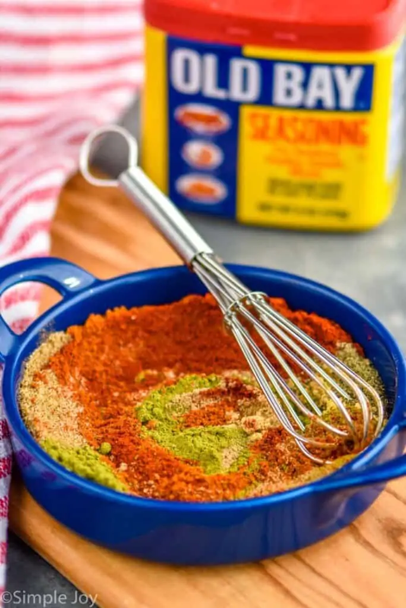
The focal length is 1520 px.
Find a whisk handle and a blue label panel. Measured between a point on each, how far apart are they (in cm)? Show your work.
Whisk handle: at (163, 214), depth: about 45.4 cm
Blue label panel: at (222, 100), depth: about 49.6 cm
Offset in the image plane: about 4.4 cm
Depth offset = 49.6 - 45.4 = 4.2 cm
Distance = sqrt(offset in the image plane^2 + depth offset^2) = sqrt(4.4^2 + 4.2^2) = 6.1 cm
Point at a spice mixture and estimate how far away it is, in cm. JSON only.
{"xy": [174, 404], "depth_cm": 41.6}
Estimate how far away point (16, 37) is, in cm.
56.9
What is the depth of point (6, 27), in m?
0.566
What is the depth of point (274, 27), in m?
0.477
